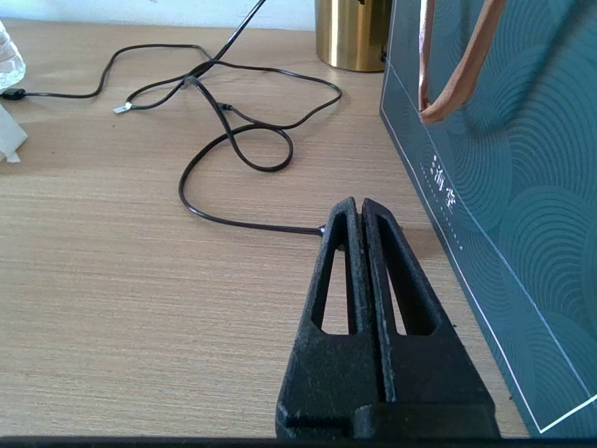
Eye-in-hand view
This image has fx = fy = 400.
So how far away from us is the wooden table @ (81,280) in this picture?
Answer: 28.8 cm
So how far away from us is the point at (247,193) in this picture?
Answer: 34.2 cm
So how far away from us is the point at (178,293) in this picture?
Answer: 27.6 cm
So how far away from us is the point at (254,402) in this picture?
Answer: 22.1 cm
